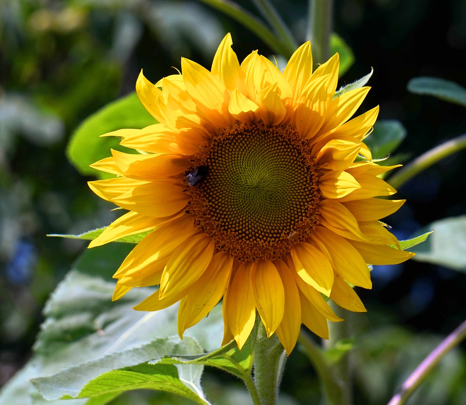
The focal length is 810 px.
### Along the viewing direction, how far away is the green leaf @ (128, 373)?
Maybe 41.0 centimetres.

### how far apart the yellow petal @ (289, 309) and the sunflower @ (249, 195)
Just about 7.7 centimetres.

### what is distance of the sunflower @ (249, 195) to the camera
The sunflower @ (249, 195) sits about 46.9 centimetres away.

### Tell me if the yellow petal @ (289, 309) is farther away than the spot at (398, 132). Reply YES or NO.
NO.

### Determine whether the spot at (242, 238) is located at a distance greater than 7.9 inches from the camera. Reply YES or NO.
YES.

